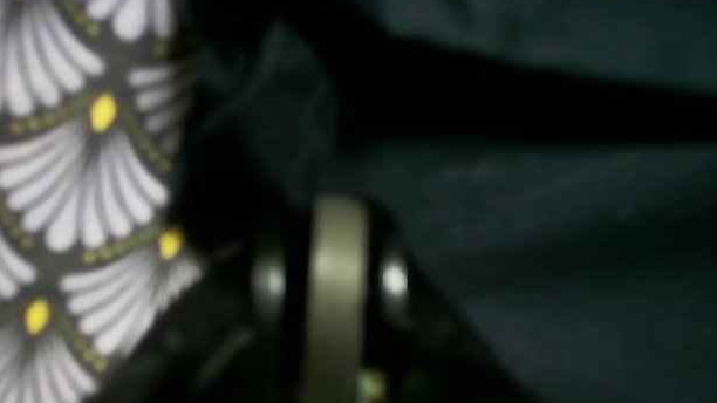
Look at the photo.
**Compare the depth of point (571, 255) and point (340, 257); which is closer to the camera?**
point (340, 257)

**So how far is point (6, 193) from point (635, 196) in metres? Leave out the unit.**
0.114

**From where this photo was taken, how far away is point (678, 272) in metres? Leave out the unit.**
0.126

